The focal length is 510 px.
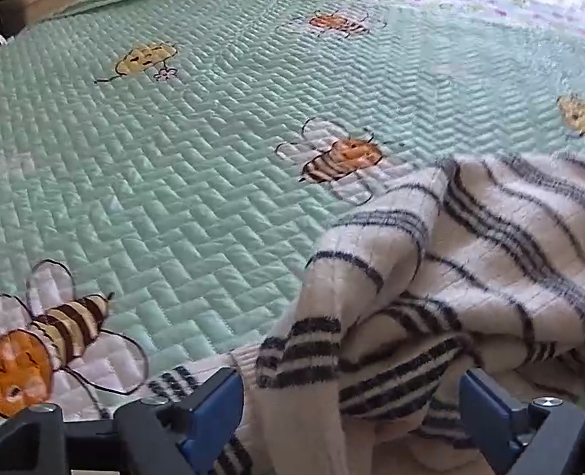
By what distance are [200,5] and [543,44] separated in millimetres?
616

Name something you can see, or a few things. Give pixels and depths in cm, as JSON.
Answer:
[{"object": "green bee-print quilt", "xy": [207, 166], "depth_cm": 46.7}]

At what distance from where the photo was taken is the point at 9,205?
42.7 cm

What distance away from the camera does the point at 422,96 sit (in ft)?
1.914

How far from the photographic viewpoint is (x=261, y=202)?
0.423m

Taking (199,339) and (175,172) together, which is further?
(175,172)

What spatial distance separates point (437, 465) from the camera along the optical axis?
0.234 m

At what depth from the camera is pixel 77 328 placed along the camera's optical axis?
32.2 cm

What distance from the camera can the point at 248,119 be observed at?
531 mm

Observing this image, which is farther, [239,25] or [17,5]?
[17,5]

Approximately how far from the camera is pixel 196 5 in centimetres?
85.9

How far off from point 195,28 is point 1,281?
0.547 m

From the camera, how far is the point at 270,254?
14.81 inches

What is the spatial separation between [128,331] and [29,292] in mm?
95

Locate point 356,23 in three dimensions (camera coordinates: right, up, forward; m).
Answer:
(0.099, 0.353, 0.791)

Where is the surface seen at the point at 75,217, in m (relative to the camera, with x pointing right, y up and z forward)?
(-0.187, 0.018, 0.414)

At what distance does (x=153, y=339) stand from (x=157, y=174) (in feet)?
0.623

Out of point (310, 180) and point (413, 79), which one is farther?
point (413, 79)
